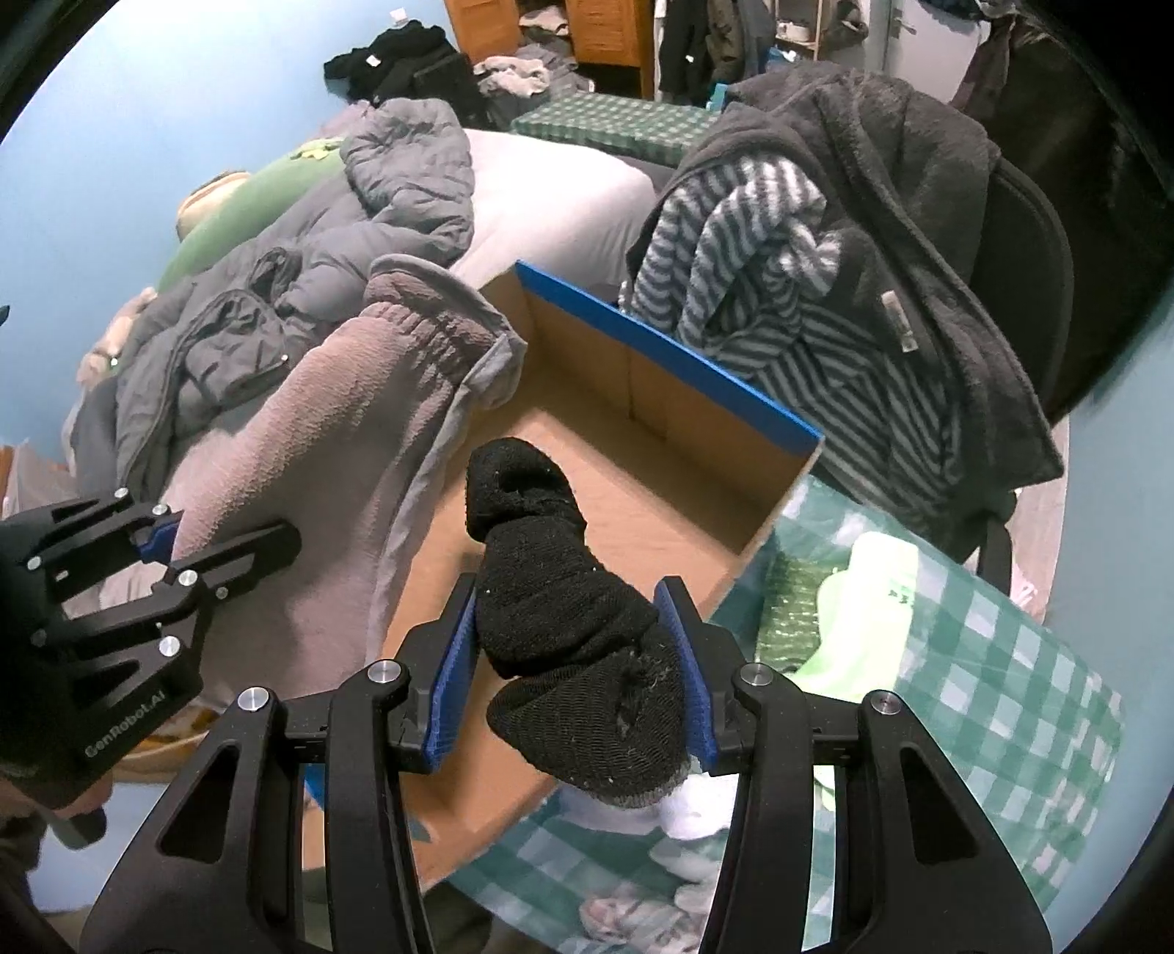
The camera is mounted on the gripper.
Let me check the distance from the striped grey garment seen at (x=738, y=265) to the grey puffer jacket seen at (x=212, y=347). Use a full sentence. The striped grey garment seen at (x=738, y=265) and the grey puffer jacket seen at (x=212, y=347) sit about 94.5 centimetres from each other.
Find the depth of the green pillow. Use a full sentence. The image puts the green pillow at a depth of 94.3 centimetres.
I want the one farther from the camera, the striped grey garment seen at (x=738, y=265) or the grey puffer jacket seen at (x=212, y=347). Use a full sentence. For the striped grey garment seen at (x=738, y=265) versus the grey puffer jacket seen at (x=212, y=347), the deeper object is the grey puffer jacket.
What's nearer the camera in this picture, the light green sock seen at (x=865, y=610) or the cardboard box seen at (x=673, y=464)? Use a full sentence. Comparing how far the light green sock seen at (x=865, y=610) and the cardboard box seen at (x=673, y=464) are from the camera, the nearer is the light green sock.
